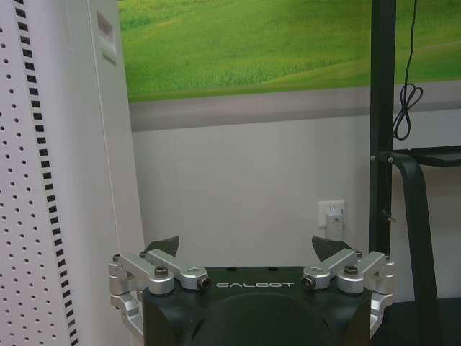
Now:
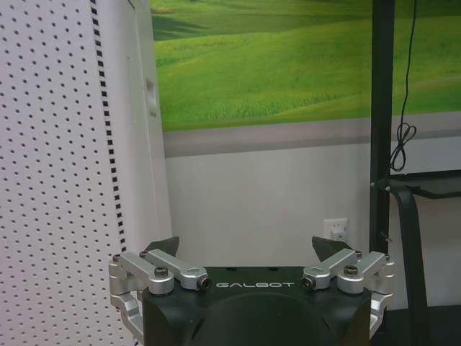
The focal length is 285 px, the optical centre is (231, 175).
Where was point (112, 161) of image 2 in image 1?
[37, 93]
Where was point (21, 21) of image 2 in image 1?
out of view
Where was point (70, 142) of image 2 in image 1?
out of view
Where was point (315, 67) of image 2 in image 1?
[308, 29]
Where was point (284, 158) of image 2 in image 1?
[273, 131]
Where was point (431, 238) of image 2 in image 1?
[437, 223]
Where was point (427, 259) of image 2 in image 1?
[433, 245]
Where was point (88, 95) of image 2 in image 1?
out of view
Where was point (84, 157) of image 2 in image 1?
out of view
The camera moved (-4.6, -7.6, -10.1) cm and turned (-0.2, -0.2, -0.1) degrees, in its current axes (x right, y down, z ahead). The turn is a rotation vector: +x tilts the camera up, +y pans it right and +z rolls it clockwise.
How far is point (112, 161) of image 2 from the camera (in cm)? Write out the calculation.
Same point in image 1: (37, 93)
Lens distortion: small
Corrected for the turn = (37, 93) rotated by (0.2, 0.2, 0.1) degrees = (38, 92)
Shift in x = 38 - 112 = -74 px
Pixels from centre = 38 - 231 = -193 px
Depth = (focal length * move right - pixels from centre * move ahead) / shift = (285 * (-4.6) - (-193) * (-10.1)) / (-74) = (-1311 - 1949.3) / (-74) = -3260.3 / (-74) = 44.1 cm
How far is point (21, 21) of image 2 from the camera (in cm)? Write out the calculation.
Same point in image 1: out of view, so can't triangulate
Depth by eye ≈ 38.7 cm
